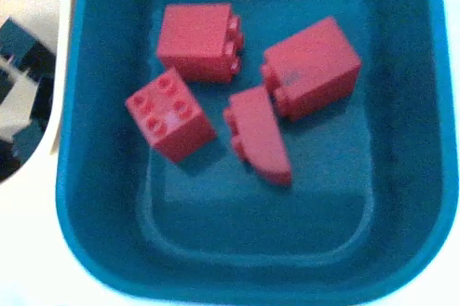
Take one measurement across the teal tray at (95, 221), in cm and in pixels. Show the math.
Physical size: about 16.2 cm
Opposite edges: (61, 134), (454, 134)
Size in the image = 454 - 61 = 393 px
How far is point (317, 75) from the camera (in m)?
0.182
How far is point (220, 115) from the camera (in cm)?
22.4
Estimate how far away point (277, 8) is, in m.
0.228
